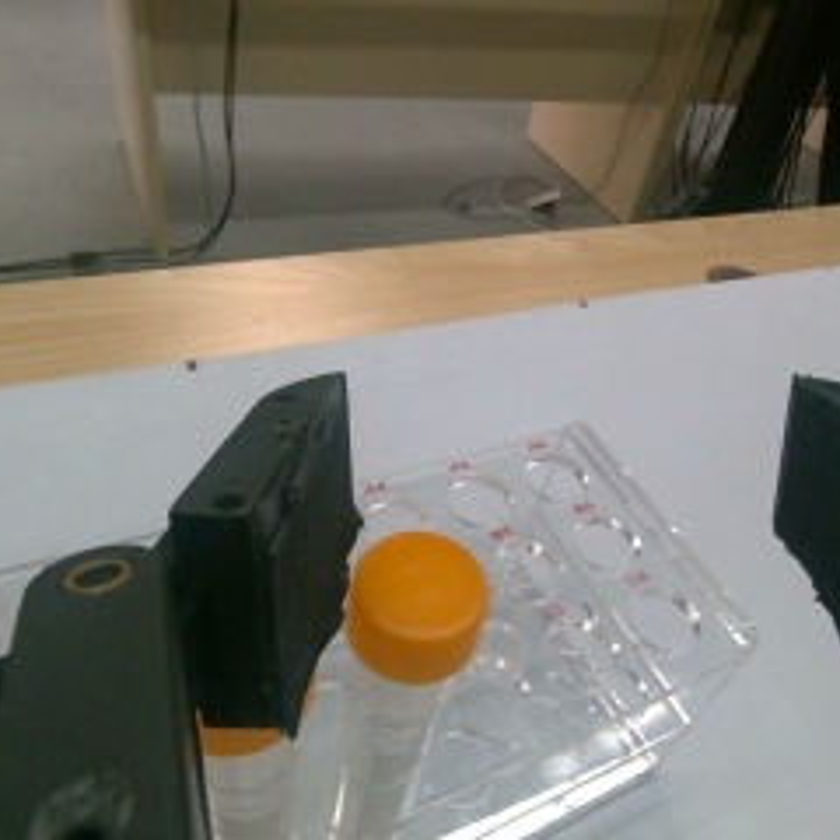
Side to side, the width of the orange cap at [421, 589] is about 20 millimeters.
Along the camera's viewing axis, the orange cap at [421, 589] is 111 millimeters out.
